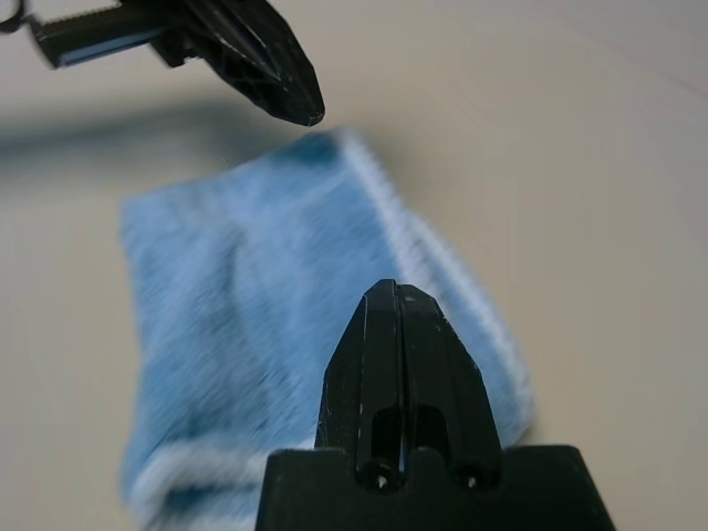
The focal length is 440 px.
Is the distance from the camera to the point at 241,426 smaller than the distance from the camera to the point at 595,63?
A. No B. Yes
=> B.
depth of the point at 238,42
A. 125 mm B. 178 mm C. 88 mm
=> B.
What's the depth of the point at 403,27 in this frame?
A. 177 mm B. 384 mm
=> B.
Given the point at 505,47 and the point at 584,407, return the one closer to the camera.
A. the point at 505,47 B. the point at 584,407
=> B.
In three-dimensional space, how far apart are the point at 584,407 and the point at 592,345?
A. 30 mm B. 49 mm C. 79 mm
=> A.
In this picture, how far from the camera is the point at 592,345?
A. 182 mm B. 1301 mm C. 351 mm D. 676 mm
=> A.
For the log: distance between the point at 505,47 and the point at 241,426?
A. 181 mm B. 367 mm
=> B.
